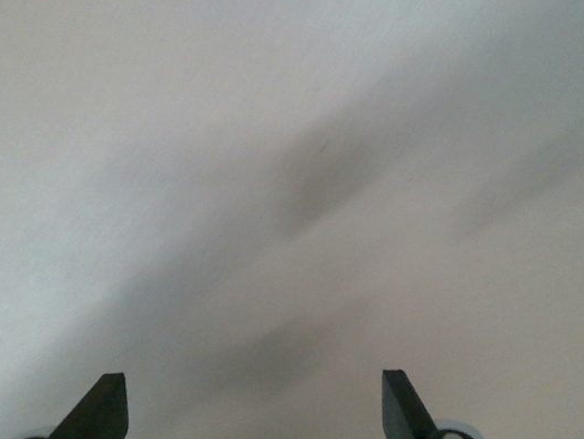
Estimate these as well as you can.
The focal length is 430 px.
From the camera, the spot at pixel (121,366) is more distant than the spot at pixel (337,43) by 6.3 cm.
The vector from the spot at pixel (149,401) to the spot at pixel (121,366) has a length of 3.1 cm.
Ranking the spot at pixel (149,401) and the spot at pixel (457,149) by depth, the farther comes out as the spot at pixel (149,401).
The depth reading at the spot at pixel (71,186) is 23.6 cm.
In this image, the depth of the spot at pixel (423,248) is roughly 24.0 cm.
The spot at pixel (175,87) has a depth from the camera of 21.9 cm.
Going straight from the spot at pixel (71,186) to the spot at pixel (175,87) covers 8.1 cm.
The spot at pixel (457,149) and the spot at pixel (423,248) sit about 5.6 cm from each other.
